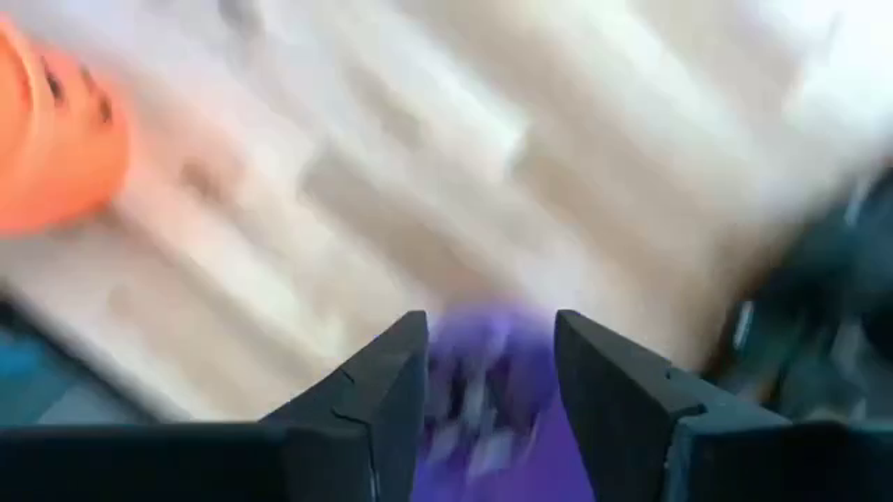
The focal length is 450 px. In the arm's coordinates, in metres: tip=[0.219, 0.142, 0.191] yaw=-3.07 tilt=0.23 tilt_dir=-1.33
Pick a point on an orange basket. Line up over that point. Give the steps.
Orange basket: at (63, 124)
Spot straight below the gripper: (480, 239)
Gap right in the image ≈ -0.222 m
Gap up in the image ≈ 0.066 m
Image right, in the arm's axes = (cos(yaw), sin(yaw)) = (cos(-3.07), sin(-3.07)) = (-0.997, -0.072)
Image up, in the arm's axes = (-sin(yaw), cos(yaw)) = (0.072, -0.997)
Move = gap right × image right + gap up × image up = -0.222 × (-0.997, -0.072) + 0.066 × (0.072, -0.997) = (0.226, -0.050) m
Target = tip + move = (0.219, 0.142) + (0.226, -0.050) = (0.445, 0.092) m
Length of the move = √(0.226² + (-0.050)²) = 0.231 m
Already lined up (within 0.02 m)? 0.231 ≥ 0.02, so no
